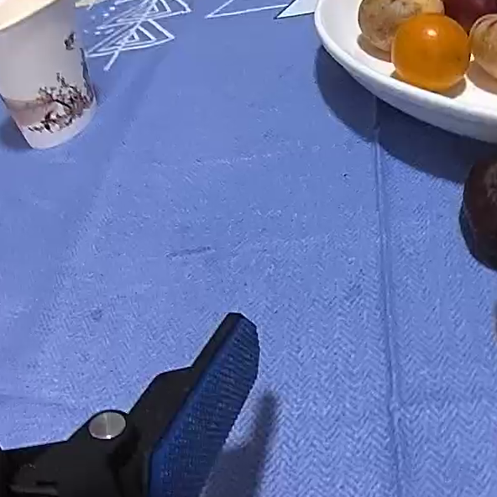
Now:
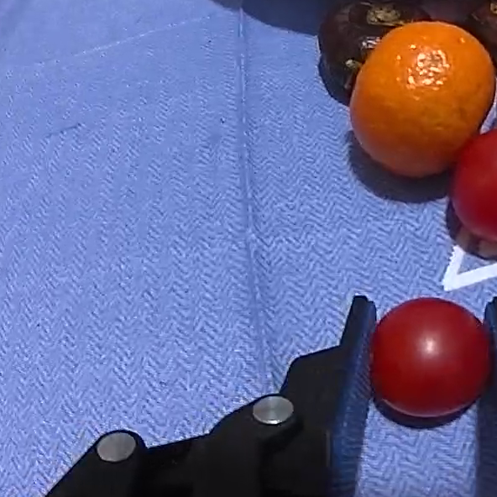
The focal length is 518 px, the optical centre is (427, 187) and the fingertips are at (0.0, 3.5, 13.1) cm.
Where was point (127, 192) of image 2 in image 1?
[263, 334]
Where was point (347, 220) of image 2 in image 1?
[488, 392]
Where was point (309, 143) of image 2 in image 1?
[451, 307]
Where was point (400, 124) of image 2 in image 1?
out of view
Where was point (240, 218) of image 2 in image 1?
[383, 382]
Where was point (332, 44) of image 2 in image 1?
[479, 207]
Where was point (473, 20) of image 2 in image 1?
out of view
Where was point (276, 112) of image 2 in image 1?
[418, 271]
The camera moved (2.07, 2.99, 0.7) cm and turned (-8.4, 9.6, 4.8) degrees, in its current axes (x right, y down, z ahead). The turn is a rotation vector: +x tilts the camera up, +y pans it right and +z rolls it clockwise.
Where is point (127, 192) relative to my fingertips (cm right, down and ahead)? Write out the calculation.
Same point in image 1: (263, 334)
Lens distortion: too large to triangulate
Estimated depth ≈ 14.9 cm
Right of the camera ≈ -9.8 cm
Down from the camera ≈ 0.2 cm
From the fingertips = (right, down, depth) − fingertips = (-9.8, 0.2, 14.9) − (0.0, 3.5, 13.1) = (-9.8, -3.3, 1.8) cm
Between the fingers? no
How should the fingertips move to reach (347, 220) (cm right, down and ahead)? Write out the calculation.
Same point in image 1: (488, 392)
Lens distortion: too large to triangulate
Estimated depth ≈ 15.0 cm
Right of the camera = (x − centre x) × depth / focal length = (347 − 427) × 15.0 / 518 = -2.3 cm
Down from the camera = (y − centre y) × depth / focal length = (220 − 187) × 15.0 / 518 = 1.0 cm
From the fingertips = (right, down, depth) − fingertips = (-2.3, 1.0, 15.0) − (0.0, 3.5, 13.1) = (-2.3, -2.5, 1.9) cm
Between the fingers? no
